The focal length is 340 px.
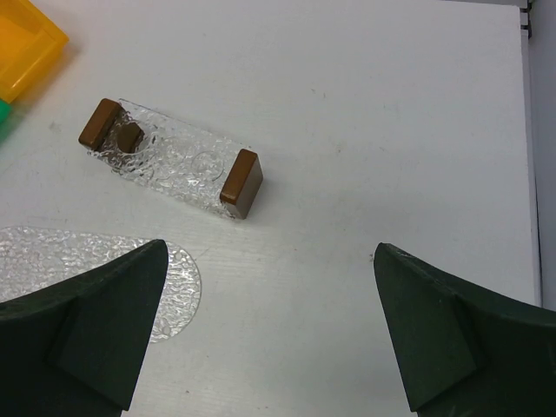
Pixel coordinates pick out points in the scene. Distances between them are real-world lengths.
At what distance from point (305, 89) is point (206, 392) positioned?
0.385 m

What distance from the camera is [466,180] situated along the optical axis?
0.412 m

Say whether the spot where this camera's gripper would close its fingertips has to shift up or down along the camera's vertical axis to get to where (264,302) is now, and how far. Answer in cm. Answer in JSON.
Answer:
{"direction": "down", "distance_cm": 8.9}

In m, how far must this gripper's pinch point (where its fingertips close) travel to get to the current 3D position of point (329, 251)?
0.260

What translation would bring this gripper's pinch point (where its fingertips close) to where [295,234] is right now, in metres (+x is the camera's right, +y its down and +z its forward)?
(0.026, 0.014, 0.256)

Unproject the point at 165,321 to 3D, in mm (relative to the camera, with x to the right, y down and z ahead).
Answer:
(-126, 129, 387)

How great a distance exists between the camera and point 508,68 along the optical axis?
44.8cm

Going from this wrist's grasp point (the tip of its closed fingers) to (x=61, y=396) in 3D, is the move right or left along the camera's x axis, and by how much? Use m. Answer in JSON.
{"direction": "left", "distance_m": 0.046}

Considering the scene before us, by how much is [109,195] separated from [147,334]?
1.149 feet

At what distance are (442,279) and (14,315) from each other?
4.19 inches

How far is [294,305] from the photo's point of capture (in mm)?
385

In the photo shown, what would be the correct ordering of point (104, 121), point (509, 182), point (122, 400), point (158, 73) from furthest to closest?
point (158, 73)
point (509, 182)
point (104, 121)
point (122, 400)

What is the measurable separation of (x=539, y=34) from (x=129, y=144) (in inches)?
22.44

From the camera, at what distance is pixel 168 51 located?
48.1 cm

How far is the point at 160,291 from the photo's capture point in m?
0.141

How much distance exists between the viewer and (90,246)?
414 millimetres

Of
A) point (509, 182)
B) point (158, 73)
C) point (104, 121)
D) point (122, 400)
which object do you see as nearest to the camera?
point (122, 400)

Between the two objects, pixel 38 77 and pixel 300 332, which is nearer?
pixel 300 332

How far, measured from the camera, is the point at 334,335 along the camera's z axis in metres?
0.375

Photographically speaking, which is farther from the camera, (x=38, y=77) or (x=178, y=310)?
(x=38, y=77)

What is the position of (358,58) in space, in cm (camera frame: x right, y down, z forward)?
(11.2, -20.2, 46.3)

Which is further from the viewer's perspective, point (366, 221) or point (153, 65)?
point (153, 65)

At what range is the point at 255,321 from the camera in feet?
1.255

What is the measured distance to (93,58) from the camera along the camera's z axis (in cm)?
48.4

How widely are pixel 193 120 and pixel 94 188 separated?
15.3 cm

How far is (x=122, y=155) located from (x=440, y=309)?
0.390m

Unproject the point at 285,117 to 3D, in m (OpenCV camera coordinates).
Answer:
(0.012, -0.117, 0.446)
